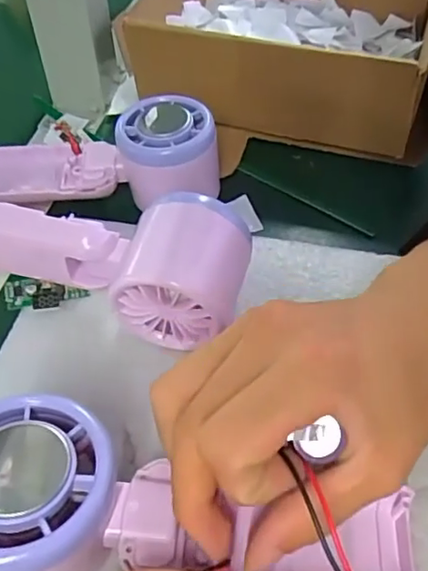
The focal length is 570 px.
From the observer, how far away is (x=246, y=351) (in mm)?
191

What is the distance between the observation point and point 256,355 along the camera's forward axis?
0.186 meters

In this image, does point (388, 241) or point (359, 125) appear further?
point (359, 125)

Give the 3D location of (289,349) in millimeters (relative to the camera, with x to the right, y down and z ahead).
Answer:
(24, 19, 176)

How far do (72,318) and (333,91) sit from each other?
8.49 inches

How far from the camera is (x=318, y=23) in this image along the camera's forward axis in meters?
0.478

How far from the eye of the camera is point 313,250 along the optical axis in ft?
1.039

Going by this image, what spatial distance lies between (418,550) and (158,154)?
0.225 metres

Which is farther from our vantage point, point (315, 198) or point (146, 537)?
point (315, 198)

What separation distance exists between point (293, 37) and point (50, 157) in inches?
9.36

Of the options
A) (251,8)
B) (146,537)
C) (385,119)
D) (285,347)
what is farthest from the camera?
(251,8)

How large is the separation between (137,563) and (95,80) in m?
0.325

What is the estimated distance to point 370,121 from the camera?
36.8 centimetres

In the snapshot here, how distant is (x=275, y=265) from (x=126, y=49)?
19.5 cm

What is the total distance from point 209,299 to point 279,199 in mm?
139

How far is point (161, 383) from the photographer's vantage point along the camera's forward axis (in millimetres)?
207

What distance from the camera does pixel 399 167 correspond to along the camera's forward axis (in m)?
0.384

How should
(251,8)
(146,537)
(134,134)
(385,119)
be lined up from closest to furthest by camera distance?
(146,537), (134,134), (385,119), (251,8)

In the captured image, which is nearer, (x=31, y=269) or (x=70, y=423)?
(x=70, y=423)

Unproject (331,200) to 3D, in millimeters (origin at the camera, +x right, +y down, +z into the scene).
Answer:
(77, -55, 363)

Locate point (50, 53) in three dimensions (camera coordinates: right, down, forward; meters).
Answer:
(-0.113, -0.164, 0.407)

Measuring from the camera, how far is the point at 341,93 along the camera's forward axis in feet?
1.180

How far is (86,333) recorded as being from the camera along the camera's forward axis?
29.0 centimetres
